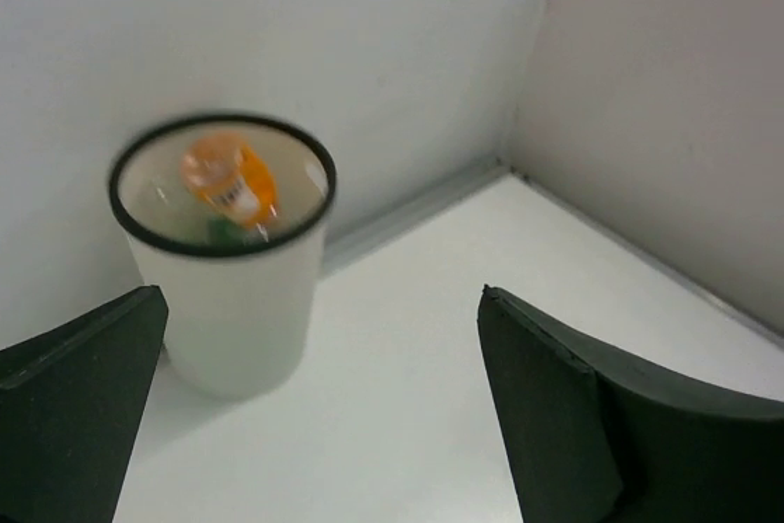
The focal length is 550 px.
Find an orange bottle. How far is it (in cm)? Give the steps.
Position in the image: (220, 168)
Endpoints: (194, 143), (271, 219)
Span in pixels = sqrt((271 - 194)^2 + (219 - 143)^2) = 108 px
Physical span ≈ 9.5 cm
Distance = focal length * physical span / span in pixels = 550 * 9.5 / 108 = 48.4 cm
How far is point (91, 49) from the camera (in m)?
0.439
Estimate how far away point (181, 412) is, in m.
0.574
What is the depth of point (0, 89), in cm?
41.2
